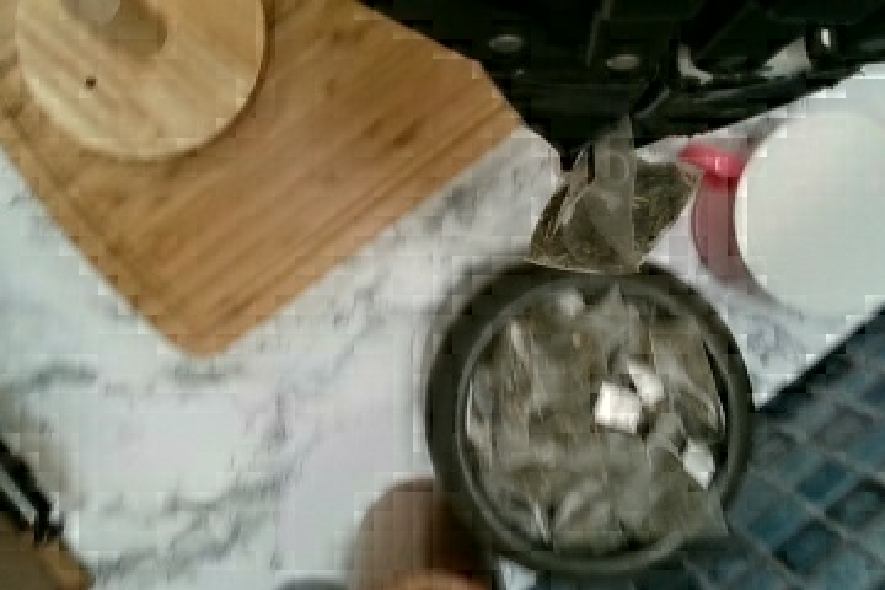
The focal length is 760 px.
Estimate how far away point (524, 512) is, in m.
0.37
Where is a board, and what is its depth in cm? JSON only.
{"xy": [291, 185], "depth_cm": 47.2}
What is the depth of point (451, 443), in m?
0.36
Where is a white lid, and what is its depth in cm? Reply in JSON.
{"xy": [832, 210], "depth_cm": 41.8}
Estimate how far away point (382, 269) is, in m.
0.49
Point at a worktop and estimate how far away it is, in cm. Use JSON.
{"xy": [279, 406], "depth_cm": 49.5}
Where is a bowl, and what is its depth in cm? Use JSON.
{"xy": [453, 406], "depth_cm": 35.5}
